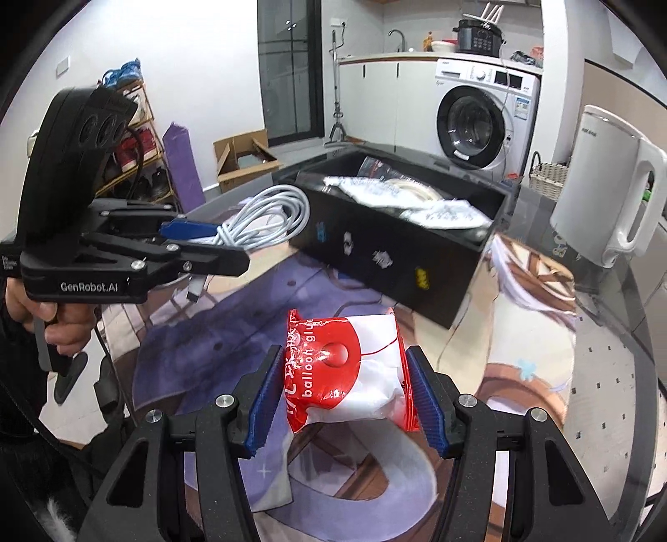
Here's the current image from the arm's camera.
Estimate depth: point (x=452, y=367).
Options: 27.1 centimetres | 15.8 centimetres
15.8 centimetres
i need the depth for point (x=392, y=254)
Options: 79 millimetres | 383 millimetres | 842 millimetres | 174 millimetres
174 millimetres
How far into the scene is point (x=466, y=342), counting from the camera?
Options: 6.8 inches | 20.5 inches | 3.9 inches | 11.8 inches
6.8 inches
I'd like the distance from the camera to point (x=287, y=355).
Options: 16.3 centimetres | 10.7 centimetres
10.7 centimetres
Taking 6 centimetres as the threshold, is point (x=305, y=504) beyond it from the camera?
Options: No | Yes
Yes
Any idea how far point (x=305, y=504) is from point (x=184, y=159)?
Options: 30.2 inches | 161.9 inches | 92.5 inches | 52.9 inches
52.9 inches
